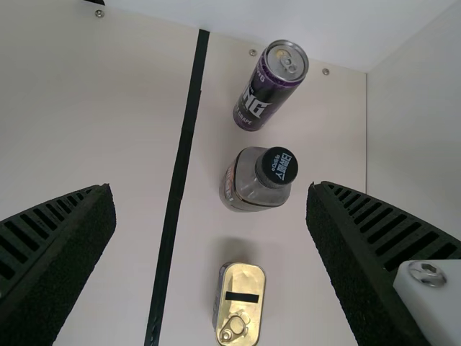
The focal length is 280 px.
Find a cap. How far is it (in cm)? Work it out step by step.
Position in the image: (276, 167)
Edge pixels: (256, 173), (296, 160)
Size in pixels = √((296 - 256)² + (173 - 160)²) = 42 px
Real size ≈ 4.1 cm
Distance = focal length · real size / size in pixels = 280 · 4.1 / 42 = 27.3 cm
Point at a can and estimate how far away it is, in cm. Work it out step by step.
Position in the image: (282, 66)
Edge pixels: (251, 77), (288, 96)
Size in pixels = √((288 - 251)² + (96 - 77)²) = 42 px
Real size ≈ 5.1 cm
Distance = focal length · real size / size in pixels = 280 · 5.1 / 42 = 34.0 cm
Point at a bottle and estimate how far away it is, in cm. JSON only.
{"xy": [258, 178], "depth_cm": 27.9}
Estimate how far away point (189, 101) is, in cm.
44.6
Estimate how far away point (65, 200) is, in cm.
9.2
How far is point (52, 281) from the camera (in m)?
0.068
